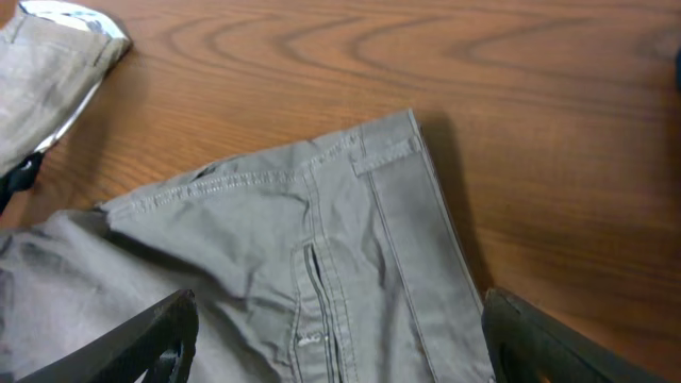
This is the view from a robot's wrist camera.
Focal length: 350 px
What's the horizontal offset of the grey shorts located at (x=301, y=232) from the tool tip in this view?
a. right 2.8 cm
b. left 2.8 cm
b
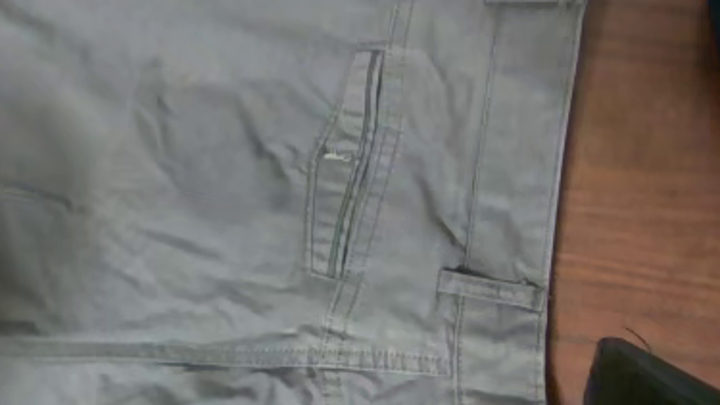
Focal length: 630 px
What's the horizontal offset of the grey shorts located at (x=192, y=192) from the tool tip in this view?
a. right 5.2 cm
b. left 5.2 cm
b
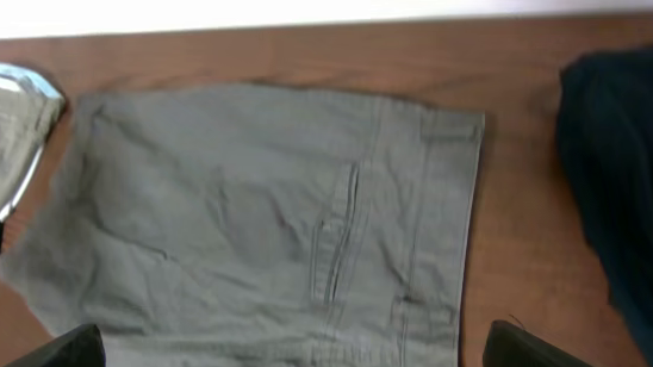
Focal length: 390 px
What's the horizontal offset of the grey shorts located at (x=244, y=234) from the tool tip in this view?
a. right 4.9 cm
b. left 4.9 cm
b
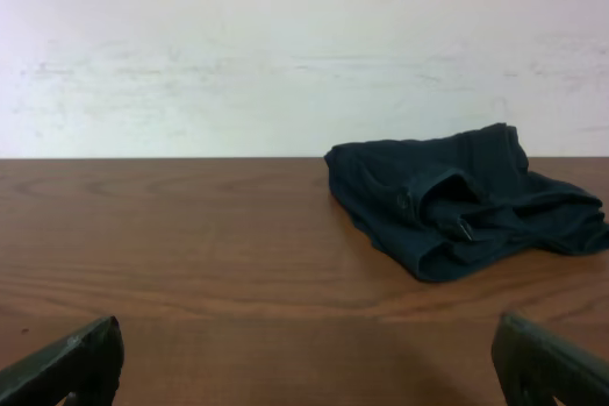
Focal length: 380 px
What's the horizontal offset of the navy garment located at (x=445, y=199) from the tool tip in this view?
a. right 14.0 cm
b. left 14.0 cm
a
